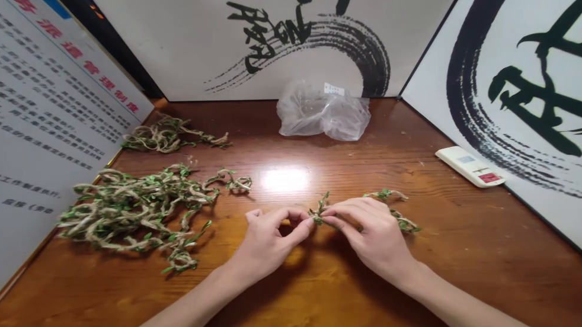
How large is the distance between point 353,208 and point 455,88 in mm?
445

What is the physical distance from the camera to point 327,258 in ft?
0.81

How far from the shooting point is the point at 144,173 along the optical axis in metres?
0.38

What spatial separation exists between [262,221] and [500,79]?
1.638ft

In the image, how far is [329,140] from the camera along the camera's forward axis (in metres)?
0.43

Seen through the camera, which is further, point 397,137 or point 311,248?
point 397,137

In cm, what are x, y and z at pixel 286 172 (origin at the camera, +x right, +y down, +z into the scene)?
(-0.7, 2.4, 35.8)

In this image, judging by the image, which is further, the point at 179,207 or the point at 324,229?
the point at 179,207

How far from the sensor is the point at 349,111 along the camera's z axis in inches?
16.37

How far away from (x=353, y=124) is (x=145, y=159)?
1.511 ft

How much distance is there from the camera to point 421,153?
0.40 m

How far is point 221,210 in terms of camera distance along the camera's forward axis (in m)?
0.31

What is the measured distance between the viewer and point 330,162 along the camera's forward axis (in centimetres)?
38.0

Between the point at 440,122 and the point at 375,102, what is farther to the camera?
the point at 375,102

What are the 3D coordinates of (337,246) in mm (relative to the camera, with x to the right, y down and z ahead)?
(68, 162, 257)

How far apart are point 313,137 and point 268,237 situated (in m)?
0.32

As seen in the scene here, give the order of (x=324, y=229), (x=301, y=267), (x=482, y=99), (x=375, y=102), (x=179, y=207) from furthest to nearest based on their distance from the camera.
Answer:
1. (x=375, y=102)
2. (x=482, y=99)
3. (x=179, y=207)
4. (x=324, y=229)
5. (x=301, y=267)

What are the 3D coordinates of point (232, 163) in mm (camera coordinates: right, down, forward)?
(-117, 1, 383)

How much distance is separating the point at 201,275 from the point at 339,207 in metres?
0.22

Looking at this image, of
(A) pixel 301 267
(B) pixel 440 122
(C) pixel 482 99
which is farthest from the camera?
(B) pixel 440 122

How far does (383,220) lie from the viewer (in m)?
0.19

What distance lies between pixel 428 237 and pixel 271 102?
550 mm

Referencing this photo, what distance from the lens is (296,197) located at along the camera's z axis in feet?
1.04
